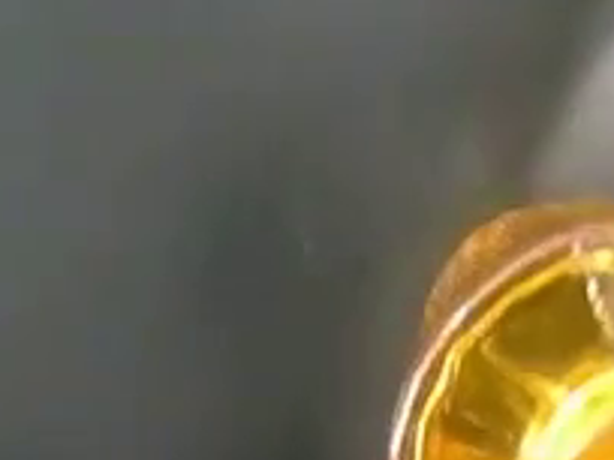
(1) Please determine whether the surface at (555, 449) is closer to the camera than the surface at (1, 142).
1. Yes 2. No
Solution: 1. Yes
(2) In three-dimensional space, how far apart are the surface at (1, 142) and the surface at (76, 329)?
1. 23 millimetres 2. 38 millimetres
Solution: 2. 38 millimetres
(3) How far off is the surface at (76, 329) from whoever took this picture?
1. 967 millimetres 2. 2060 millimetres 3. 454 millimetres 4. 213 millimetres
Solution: 4. 213 millimetres
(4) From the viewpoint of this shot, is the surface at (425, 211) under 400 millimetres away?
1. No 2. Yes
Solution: 2. Yes
